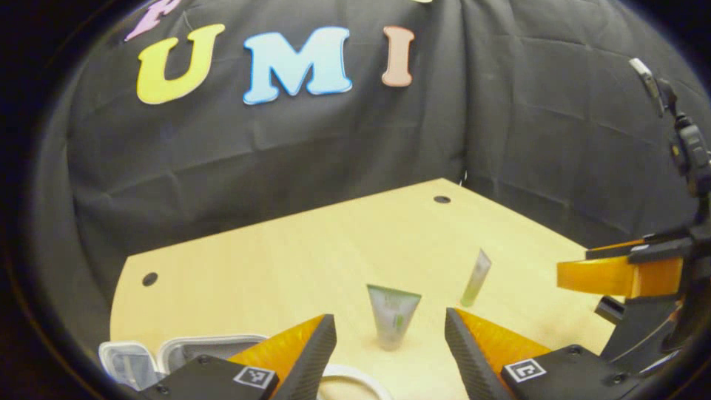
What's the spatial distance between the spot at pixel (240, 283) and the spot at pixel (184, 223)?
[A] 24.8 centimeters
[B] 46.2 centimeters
B

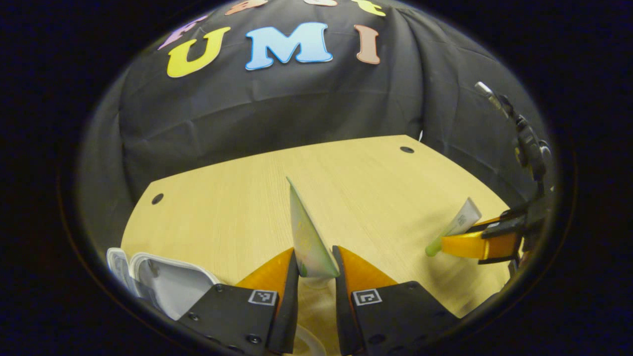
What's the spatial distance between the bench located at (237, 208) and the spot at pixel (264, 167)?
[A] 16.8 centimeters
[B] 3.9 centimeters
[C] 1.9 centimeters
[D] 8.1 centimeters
A

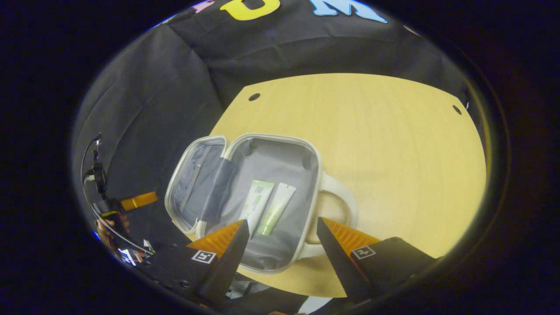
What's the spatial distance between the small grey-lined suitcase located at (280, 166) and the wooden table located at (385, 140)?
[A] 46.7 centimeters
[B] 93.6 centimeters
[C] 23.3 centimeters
C

